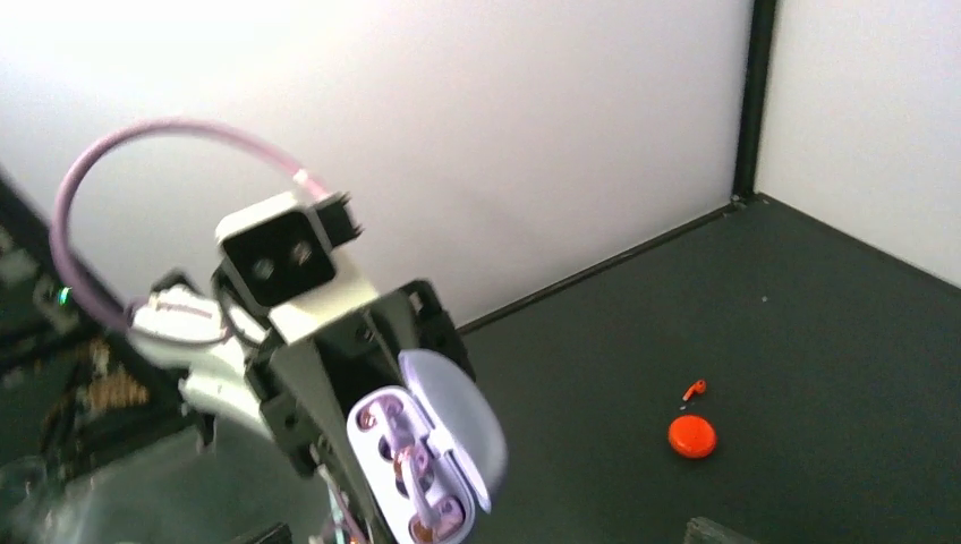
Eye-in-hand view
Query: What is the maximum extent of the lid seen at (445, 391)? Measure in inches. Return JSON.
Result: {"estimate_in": 2.1}
